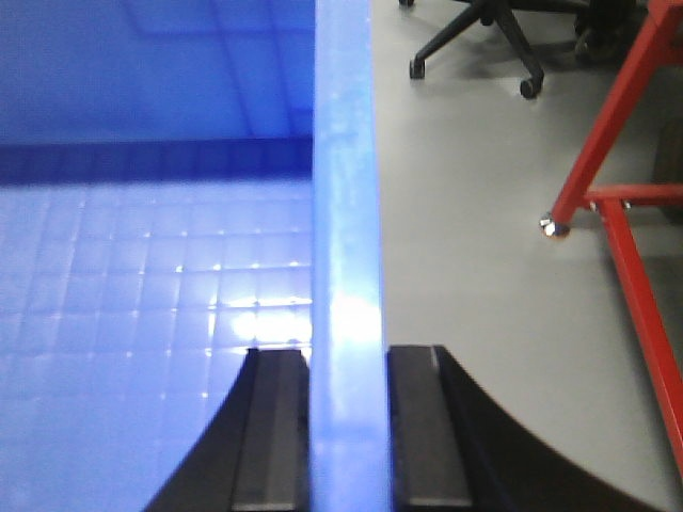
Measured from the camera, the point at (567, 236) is 143.9 centimeters away.
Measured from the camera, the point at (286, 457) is 8.3 centimeters away.
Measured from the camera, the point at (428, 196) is 153.5 centimeters away.
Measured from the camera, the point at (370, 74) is 15.4 centimeters away.
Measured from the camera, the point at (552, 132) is 163.6 centimeters away.
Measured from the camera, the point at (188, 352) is 26.9 centimeters away.
